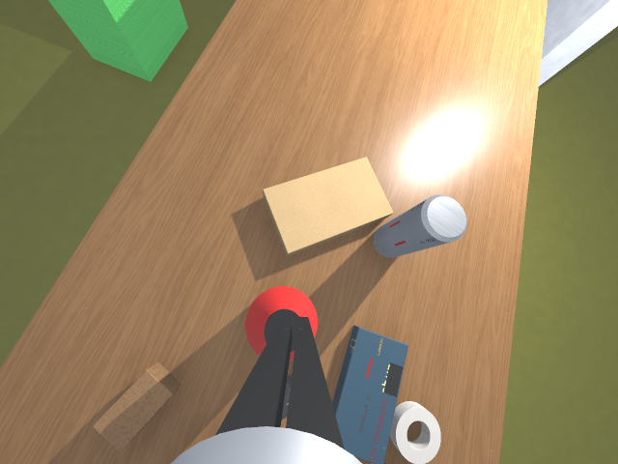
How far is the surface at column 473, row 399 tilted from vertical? About 90°.
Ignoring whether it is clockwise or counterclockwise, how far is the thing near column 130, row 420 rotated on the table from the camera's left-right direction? About 49°.
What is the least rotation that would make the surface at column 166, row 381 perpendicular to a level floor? About 1°.
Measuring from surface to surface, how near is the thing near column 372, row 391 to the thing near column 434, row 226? About 11.1cm.
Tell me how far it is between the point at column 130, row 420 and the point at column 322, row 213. About 32.2cm.
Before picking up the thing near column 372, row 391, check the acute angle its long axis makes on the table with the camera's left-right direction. About 71°.
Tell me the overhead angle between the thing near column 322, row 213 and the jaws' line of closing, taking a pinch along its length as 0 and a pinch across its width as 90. About 23°.
